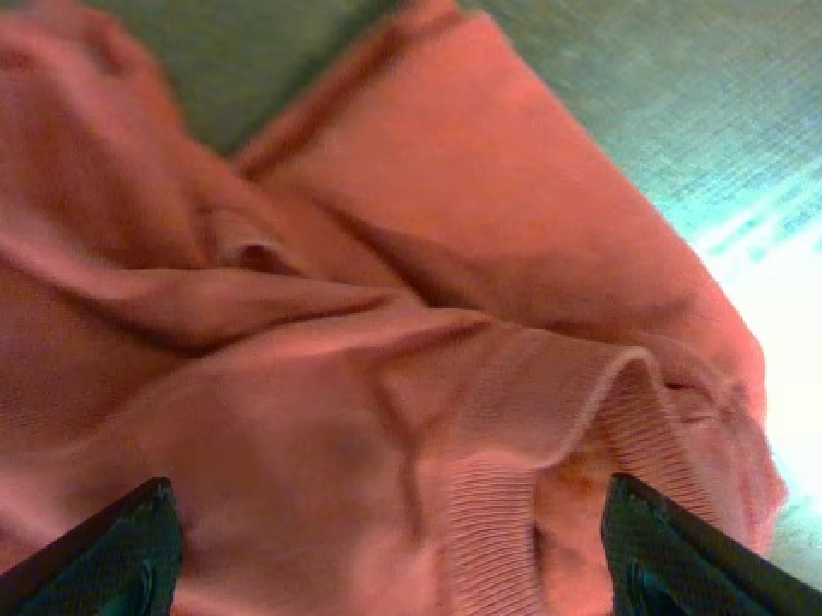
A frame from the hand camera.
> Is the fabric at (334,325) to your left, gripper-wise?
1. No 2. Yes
2
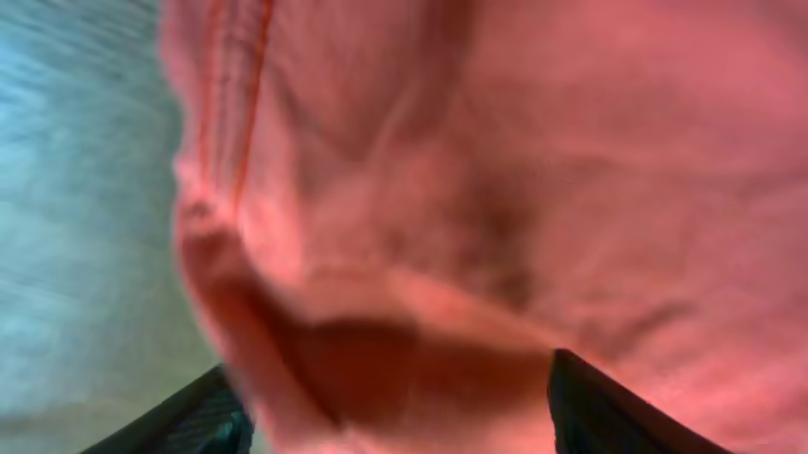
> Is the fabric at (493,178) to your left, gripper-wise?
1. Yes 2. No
2
